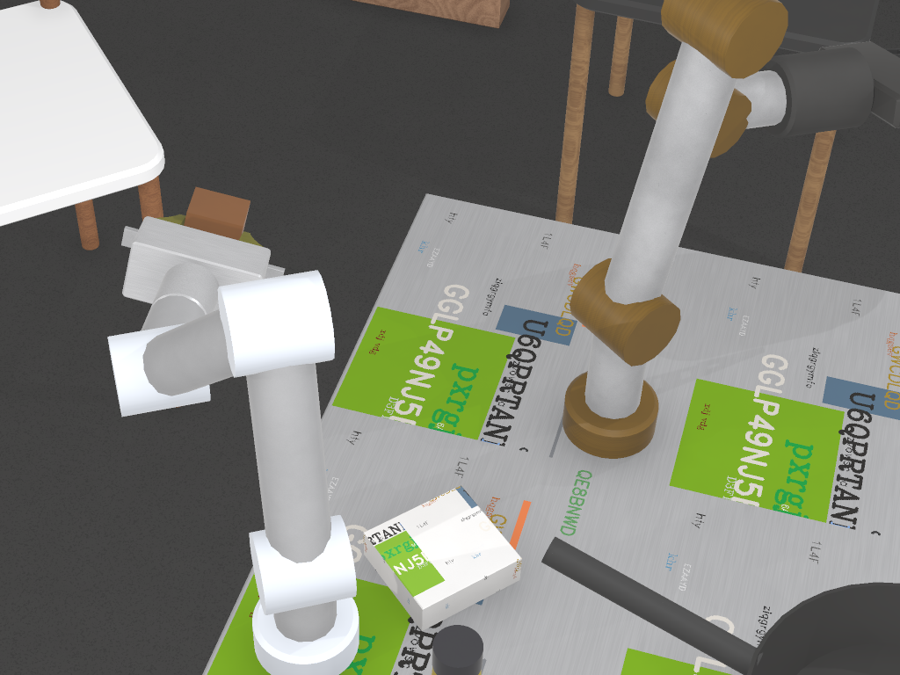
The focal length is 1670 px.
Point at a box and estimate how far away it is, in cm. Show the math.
Pixel: (441, 557)
Opposite edges: (387, 584), (496, 527)
Size in the image = sqrt((496 - 387)^2 + (584 - 527)^2) = 123 px
Actual size ≈ 9.5 cm
Distance from the camera = focal length * actual size / size in the image = 1670 * 9.5 / 123 = 129.0 cm
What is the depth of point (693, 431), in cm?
141.4
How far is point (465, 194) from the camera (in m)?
2.80
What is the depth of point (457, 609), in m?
1.27
